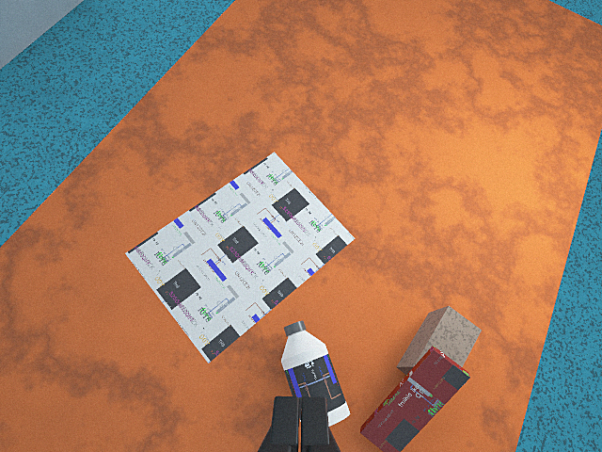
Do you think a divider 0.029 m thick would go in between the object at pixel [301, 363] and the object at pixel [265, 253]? Yes.
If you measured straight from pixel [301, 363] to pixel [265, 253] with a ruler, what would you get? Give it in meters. 0.185 m.
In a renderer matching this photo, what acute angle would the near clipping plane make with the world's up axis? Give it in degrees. 68 deg.
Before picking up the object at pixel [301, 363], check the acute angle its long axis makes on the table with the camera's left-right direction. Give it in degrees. 70 deg.
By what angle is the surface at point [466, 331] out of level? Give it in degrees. 0 deg.
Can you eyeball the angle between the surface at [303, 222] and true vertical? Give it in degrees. 90 deg.
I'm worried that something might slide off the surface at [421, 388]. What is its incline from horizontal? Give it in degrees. 34 deg.
